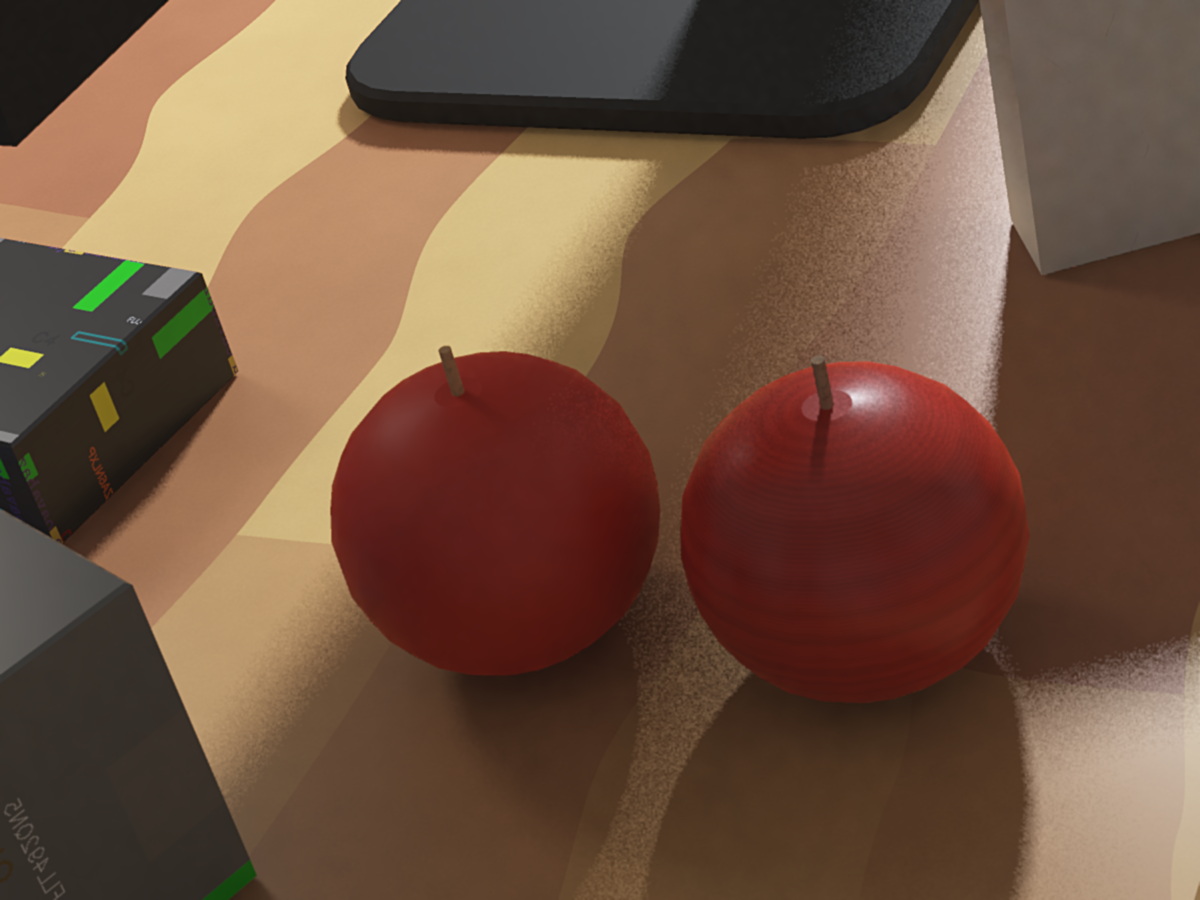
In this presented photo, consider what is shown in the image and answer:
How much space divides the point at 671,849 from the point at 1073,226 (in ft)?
0.617

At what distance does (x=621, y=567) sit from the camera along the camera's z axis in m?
0.481

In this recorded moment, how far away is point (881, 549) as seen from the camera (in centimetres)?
43.9

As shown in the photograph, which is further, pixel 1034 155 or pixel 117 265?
pixel 117 265

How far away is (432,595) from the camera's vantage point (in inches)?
18.60

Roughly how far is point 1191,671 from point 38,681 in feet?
0.676

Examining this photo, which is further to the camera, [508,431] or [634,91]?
[634,91]

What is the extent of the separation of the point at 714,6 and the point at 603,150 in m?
0.059

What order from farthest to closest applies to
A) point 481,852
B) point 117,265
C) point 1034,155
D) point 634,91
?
1. point 634,91
2. point 117,265
3. point 1034,155
4. point 481,852

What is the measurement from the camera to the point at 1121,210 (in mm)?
567

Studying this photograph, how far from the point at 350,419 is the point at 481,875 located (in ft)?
0.511

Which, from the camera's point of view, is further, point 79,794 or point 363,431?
point 363,431

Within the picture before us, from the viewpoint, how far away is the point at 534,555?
0.469m

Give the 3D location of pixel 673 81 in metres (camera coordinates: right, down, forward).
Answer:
(0.019, -0.096, 0.662)

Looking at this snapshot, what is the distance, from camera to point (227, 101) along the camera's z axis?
73.1 centimetres

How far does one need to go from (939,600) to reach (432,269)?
22.7 cm

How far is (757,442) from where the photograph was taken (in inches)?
17.83

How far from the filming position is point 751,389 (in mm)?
564

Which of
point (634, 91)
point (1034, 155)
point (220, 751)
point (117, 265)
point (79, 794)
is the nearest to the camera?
point (79, 794)

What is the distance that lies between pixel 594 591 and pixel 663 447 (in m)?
0.083

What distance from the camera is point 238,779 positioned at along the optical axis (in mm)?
499

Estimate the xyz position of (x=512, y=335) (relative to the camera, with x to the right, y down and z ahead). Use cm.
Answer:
(-2.1, -2.7, 60.2)

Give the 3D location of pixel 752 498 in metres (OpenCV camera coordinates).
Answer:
(0.027, 0.009, 0.448)
